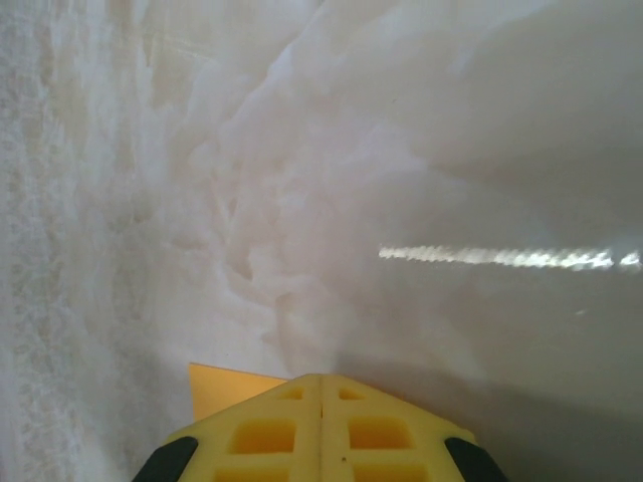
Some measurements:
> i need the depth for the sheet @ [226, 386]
The depth is 12.9 centimetres.
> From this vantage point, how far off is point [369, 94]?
I'd estimate 8.6 centimetres.
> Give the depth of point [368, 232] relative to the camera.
Its depth is about 8.8 centimetres.
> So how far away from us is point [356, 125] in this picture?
8.8 centimetres from the camera.
